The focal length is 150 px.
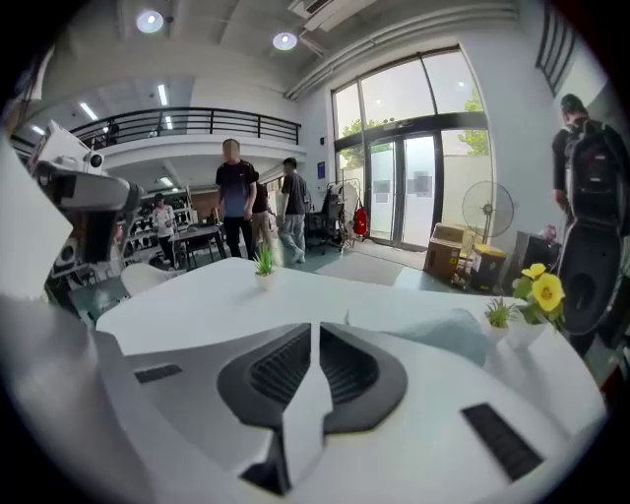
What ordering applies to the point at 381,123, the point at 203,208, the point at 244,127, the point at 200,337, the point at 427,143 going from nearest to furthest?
the point at 200,337 < the point at 427,143 < the point at 381,123 < the point at 244,127 < the point at 203,208

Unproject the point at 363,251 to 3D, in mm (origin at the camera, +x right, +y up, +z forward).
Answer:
(1006, -38, 2955)

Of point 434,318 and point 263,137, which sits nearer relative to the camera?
point 434,318

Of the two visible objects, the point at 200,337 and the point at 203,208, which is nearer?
the point at 200,337

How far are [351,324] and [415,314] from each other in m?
0.150

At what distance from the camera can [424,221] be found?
249.3cm

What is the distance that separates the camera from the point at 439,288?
1.518 metres

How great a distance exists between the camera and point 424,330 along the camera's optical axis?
229mm

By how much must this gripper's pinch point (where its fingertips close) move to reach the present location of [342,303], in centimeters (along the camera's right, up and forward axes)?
(7.2, -7.6, 23.1)

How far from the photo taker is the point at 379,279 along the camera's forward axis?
191.1 cm

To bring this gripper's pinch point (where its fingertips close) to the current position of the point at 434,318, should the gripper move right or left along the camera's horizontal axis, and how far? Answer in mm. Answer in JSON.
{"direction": "right", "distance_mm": 267}

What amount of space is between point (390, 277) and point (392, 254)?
0.944 meters

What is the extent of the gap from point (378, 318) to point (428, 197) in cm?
310.1

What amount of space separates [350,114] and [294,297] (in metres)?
4.471

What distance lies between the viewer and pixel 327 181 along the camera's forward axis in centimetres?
370.2

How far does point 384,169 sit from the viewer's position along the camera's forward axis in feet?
9.335

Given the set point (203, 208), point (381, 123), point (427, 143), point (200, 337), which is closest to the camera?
point (200, 337)

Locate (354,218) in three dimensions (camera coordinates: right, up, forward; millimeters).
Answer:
(900, 710, 3220)

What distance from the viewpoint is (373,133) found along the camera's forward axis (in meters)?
2.672

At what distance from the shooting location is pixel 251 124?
10.198ft

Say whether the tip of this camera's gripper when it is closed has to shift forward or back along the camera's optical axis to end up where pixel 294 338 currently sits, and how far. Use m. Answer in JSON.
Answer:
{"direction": "back", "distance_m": 0.021}

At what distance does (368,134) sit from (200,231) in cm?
381.8

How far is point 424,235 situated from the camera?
2553 millimetres

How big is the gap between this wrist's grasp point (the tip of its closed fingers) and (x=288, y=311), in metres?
0.230

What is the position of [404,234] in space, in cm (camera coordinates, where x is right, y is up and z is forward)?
(191.7, 32.0, 289.3)

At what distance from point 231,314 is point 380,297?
36.0 centimetres
